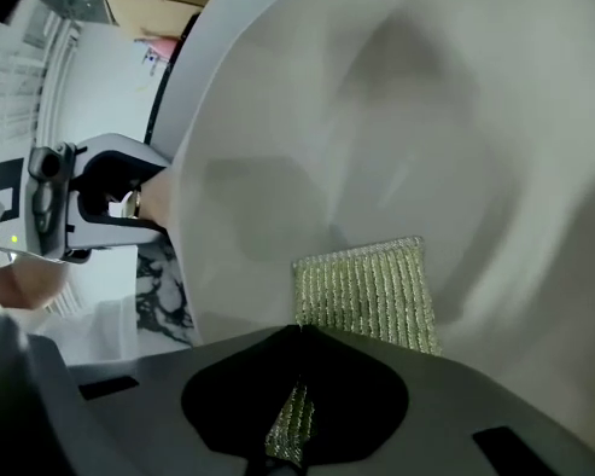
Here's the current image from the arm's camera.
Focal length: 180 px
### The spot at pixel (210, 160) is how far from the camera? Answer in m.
about 0.123 m

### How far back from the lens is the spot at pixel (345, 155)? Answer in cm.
about 15.4 cm

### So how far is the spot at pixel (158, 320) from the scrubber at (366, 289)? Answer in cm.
about 14.5 cm

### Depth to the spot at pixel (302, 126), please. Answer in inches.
about 5.6 in

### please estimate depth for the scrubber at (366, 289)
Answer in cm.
about 11.1 cm

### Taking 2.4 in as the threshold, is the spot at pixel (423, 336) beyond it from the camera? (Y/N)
Y

